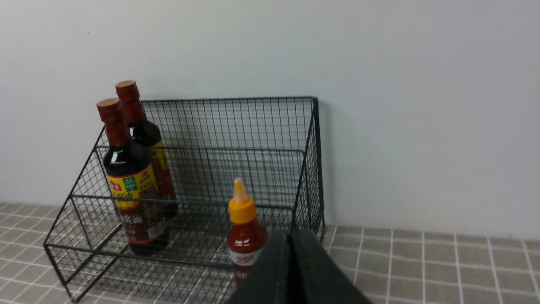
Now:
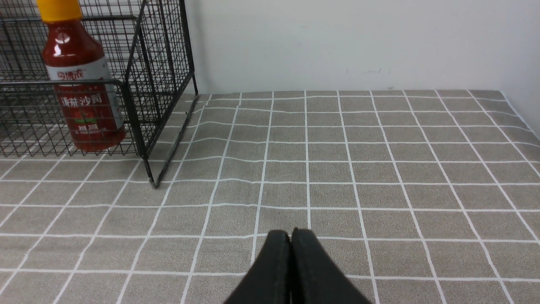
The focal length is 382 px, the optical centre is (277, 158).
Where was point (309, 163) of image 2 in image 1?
out of view
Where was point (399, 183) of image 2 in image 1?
out of view
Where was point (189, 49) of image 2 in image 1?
[321, 196]
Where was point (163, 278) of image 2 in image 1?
out of view
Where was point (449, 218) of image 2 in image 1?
out of view
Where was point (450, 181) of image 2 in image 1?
out of view
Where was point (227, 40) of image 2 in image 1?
[353, 189]
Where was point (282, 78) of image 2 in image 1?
[401, 221]
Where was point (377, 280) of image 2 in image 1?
out of view
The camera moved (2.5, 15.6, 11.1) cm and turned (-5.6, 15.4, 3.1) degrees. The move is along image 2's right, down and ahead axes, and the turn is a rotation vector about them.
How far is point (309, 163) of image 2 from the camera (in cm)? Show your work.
Match in image 1: out of view, so can't triangulate
Estimated depth ≈ 44.2 cm
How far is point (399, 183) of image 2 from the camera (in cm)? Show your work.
Match in image 1: out of view, so can't triangulate
Estimated depth ≈ 41.0 cm
